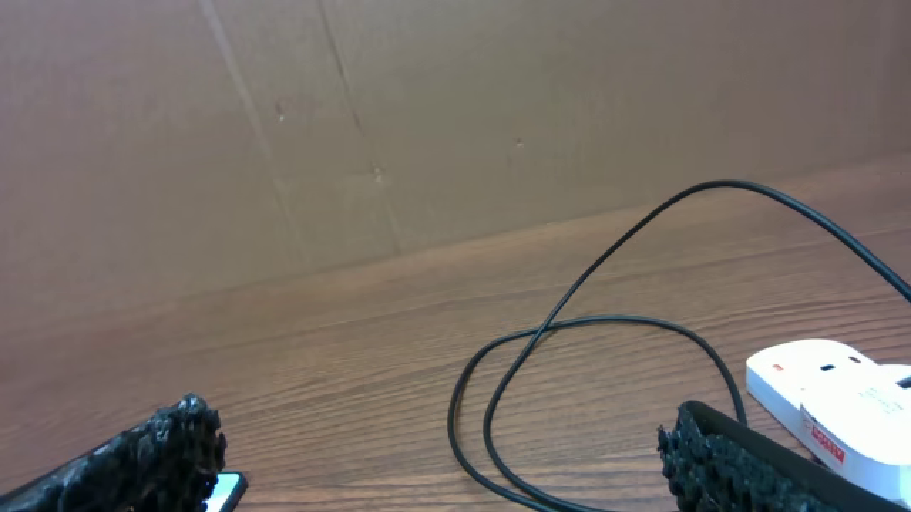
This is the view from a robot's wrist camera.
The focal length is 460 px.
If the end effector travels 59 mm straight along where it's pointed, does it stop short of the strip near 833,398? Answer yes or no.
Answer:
Yes
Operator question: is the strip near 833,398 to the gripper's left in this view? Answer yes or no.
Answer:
No
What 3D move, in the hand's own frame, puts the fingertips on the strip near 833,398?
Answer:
Right 191 mm, down 90 mm, forward 108 mm
